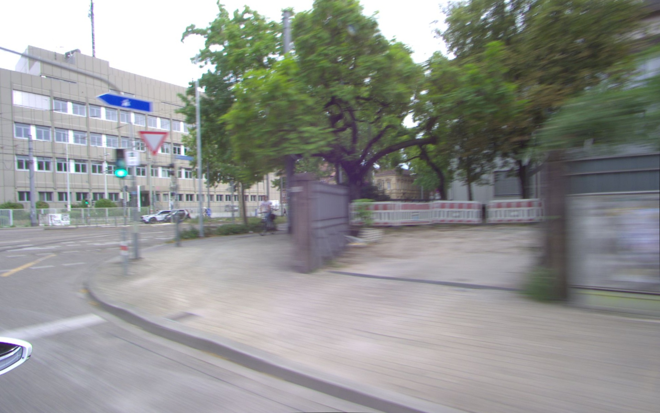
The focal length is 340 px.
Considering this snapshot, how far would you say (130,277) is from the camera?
7148 millimetres

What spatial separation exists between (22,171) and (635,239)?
68796 millimetres

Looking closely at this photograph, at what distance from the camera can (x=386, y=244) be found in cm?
1005

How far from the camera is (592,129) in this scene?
14.9 ft

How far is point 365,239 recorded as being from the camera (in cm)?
1109

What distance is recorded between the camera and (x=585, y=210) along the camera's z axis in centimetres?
407

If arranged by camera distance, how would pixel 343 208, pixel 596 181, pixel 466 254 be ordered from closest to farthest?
pixel 596 181
pixel 466 254
pixel 343 208

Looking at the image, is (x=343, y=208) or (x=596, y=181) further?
(x=343, y=208)

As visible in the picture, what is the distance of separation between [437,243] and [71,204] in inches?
2250

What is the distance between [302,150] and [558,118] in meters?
6.84

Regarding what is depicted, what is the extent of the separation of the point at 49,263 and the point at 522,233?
1425 centimetres

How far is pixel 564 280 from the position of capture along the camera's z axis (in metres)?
4.48

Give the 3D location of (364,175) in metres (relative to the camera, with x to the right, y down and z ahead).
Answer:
(1.78, -1.87, 17.50)

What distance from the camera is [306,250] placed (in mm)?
6703

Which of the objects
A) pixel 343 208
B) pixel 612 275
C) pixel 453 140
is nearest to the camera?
pixel 612 275

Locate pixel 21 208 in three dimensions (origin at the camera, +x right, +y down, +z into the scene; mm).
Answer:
(-37804, -576, 41352)

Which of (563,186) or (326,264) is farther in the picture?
(326,264)

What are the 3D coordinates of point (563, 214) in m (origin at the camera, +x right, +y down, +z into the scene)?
(3.08, 0.02, 4.45)

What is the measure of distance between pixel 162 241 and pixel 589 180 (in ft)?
53.8

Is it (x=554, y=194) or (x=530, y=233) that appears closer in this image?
(x=554, y=194)

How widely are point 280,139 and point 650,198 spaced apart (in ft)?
33.8

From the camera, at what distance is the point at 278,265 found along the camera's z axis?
783 centimetres

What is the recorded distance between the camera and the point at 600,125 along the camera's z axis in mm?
4505
